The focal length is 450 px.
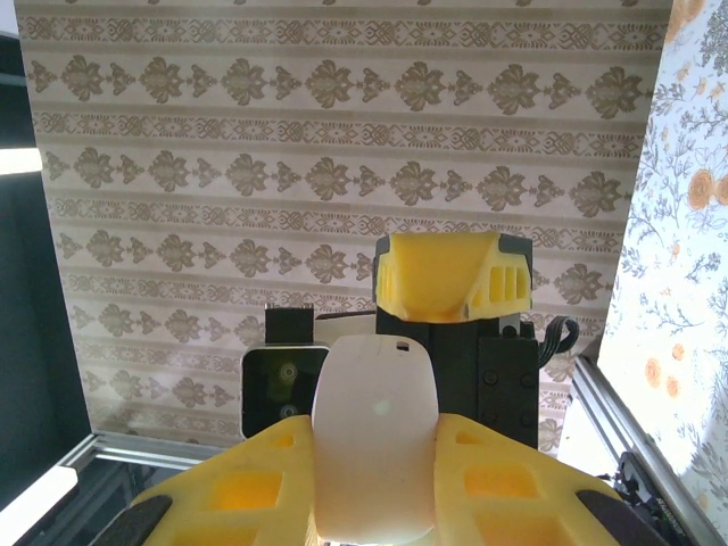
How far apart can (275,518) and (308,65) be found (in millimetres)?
700

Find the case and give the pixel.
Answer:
(375,438)

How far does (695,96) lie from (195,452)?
98.4 cm

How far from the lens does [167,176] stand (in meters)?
0.748

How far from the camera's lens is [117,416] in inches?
36.32

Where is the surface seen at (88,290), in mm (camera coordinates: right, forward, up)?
(-534, 842, -34)

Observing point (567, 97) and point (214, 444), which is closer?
point (567, 97)

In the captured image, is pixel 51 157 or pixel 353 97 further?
pixel 51 157

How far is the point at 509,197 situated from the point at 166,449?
2.702 feet

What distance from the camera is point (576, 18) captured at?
598mm

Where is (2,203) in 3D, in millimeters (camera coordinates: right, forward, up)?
(-1235, 1487, 236)

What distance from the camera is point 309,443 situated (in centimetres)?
8.4

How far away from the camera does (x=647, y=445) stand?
492 millimetres

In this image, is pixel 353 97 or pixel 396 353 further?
pixel 353 97

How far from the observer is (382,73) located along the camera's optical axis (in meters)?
0.654

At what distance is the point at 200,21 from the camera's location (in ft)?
2.192

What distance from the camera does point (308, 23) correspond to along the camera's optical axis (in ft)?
2.126

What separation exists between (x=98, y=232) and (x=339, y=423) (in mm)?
867
